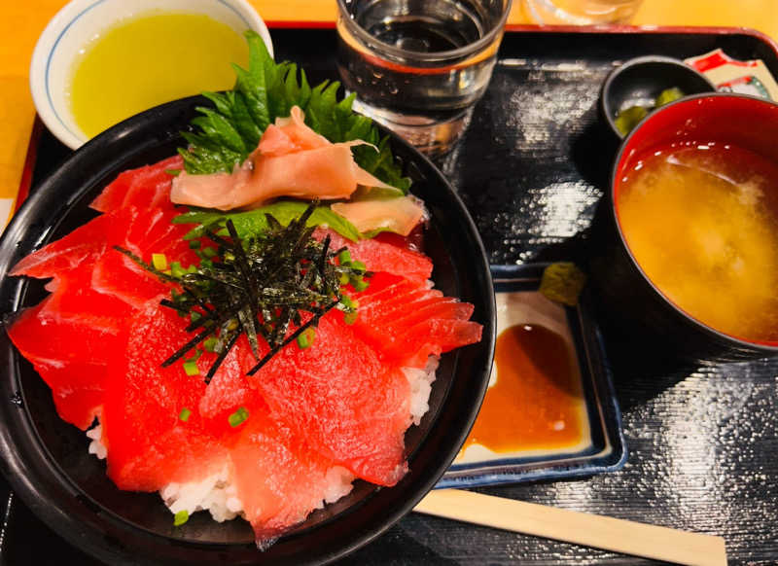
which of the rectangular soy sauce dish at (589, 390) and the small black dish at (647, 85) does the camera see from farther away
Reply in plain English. Comparing the rectangular soy sauce dish at (589, 390) with the small black dish at (647, 85), the object at greater depth is the small black dish.
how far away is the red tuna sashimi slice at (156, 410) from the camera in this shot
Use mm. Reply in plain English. From where the picture was taken, the red tuna sashimi slice at (156, 410) is about 246mm away.
